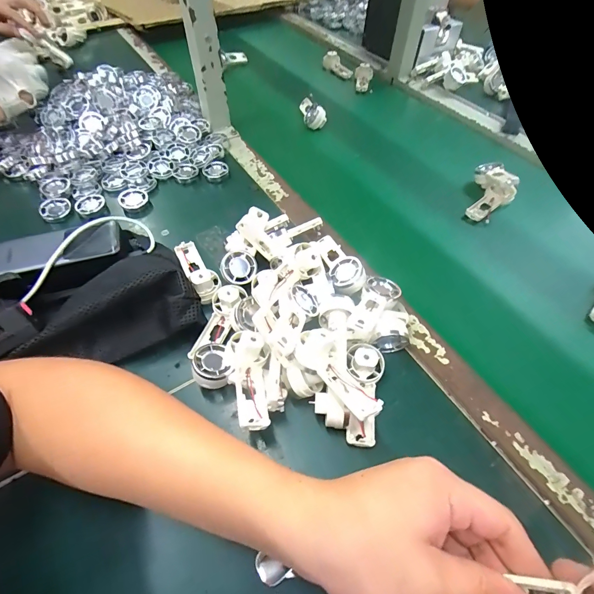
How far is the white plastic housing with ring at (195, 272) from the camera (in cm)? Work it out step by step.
Endpoints: (177, 245), (210, 303)
Physical size ≈ 8.0 cm
Size in pixels = sqrt((210 - 177)^2 + (303 - 245)^2) = 67 px
Focal length ≈ 340 px
Distance from the camera = focal length * physical size / size in pixels = 340 * 8.0 / 67 = 40.6 cm
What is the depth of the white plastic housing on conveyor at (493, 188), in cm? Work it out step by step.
Endpoints: (500, 163), (486, 222)
Physical size ≈ 9.0 cm
Size in pixels = sqrt((500 - 486)^2 + (222 - 163)^2) = 61 px
Distance from the camera = focal length * physical size / size in pixels = 340 * 9.0 / 61 = 50.2 cm
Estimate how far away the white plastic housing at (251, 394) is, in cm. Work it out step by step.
Endpoints: (245, 367), (256, 431)
Physical size ≈ 5.6 cm
Size in pixels = sqrt((256 - 245)^2 + (431 - 367)^2) = 65 px
Distance from the camera = focal length * physical size / size in pixels = 340 * 5.6 / 65 = 29.3 cm
